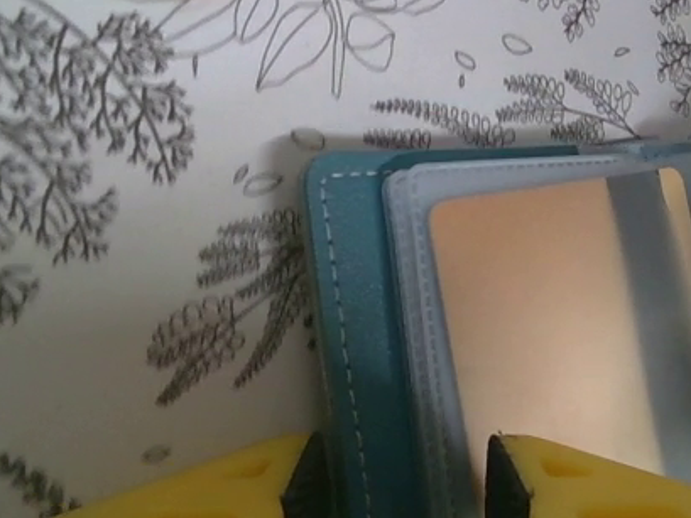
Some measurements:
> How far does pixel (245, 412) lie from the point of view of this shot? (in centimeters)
9.5
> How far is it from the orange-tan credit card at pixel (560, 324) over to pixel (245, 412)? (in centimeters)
5.1
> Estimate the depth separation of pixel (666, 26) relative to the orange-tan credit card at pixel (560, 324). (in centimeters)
3.5
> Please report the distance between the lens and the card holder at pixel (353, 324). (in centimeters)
9.3
